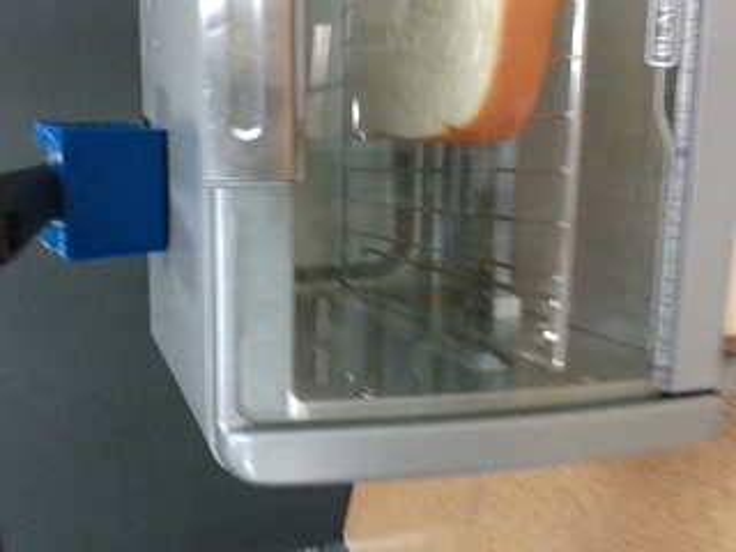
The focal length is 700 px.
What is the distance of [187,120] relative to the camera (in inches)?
9.25

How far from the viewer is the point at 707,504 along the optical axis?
0.354 meters

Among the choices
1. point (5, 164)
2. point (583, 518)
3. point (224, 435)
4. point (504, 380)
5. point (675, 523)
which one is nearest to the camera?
point (224, 435)

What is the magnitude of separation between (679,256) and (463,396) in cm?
9.4

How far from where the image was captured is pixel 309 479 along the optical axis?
22.1 centimetres

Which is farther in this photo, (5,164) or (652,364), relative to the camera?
(5,164)

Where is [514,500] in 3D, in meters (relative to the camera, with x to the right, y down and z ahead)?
(0.097, 0.163, 0.510)

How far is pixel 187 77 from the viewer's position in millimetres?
231

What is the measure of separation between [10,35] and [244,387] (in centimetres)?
39.8

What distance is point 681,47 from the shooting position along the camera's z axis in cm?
24.3

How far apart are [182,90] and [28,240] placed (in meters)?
0.070

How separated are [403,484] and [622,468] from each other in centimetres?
31.5

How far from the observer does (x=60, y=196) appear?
0.844 feet

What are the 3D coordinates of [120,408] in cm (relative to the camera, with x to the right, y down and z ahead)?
(-23.6, 12.2, 64.5)

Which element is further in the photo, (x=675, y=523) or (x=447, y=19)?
(x=675, y=523)

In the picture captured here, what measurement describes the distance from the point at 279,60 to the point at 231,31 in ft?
0.039

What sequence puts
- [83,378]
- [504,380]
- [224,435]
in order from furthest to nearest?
1. [83,378]
2. [504,380]
3. [224,435]

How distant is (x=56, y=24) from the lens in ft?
1.641

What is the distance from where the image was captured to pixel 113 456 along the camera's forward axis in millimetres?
663

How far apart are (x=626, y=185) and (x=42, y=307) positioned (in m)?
0.493

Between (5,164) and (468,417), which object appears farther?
(5,164)

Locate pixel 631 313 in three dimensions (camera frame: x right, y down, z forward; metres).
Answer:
(0.093, 0.014, 0.260)

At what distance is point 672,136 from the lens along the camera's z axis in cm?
24.8
